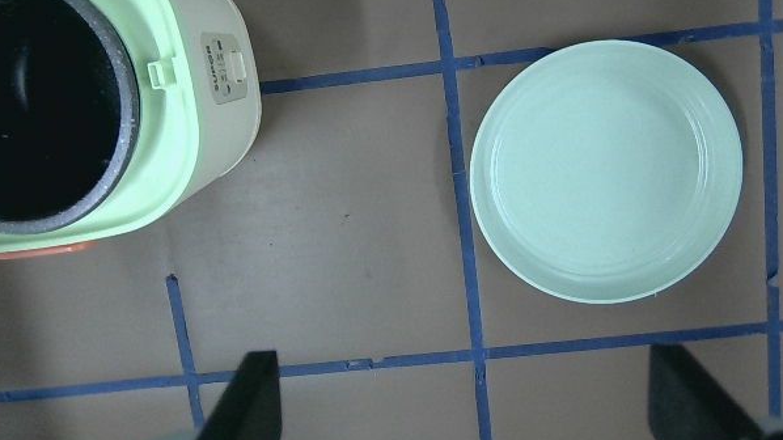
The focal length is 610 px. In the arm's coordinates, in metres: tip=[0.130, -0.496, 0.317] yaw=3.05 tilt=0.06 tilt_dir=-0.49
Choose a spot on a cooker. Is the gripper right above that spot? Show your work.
Cooker: at (216, 108)
Going straight down, the gripper lands at: (452, 175)
Gap right in the image ≈ -0.137 m
Gap up in the image ≈ 0.062 m
Image right, in the arm's axes = (cos(yaw), sin(yaw)) = (cos(3.05), sin(3.05)) = (-0.996, 0.091)
Image up, in the arm's axes = (-sin(yaw), cos(yaw)) = (-0.091, -0.996)
Move = gap right × image right + gap up × image up = -0.137 × (-0.996, 0.091) + 0.062 × (-0.091, -0.996) = (0.131, -0.074) m
Target = tip + move = (0.130, -0.496) + (0.131, -0.074) = (0.261, -0.570) m
Length of the move = √(0.131² + (-0.074)²) = 0.150 m
Lined up (within 0.02 m)? 0.150 ≥ 0.02, so no
